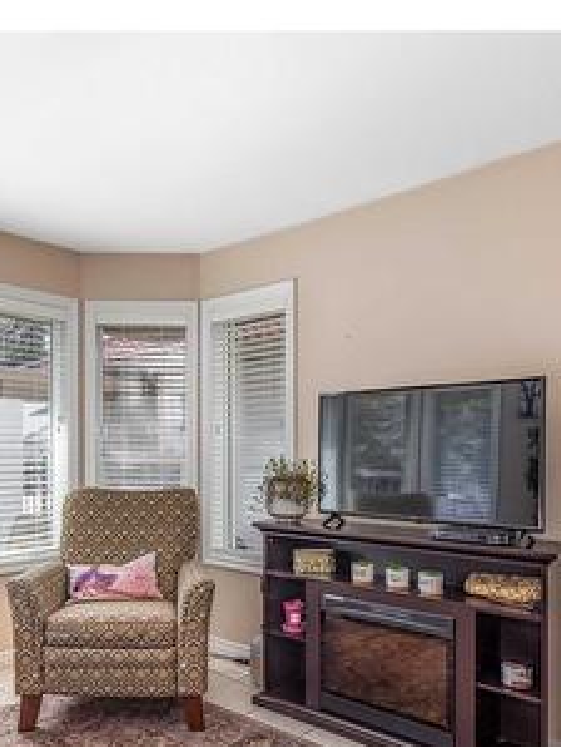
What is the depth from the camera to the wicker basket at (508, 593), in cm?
213.8
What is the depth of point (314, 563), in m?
2.648
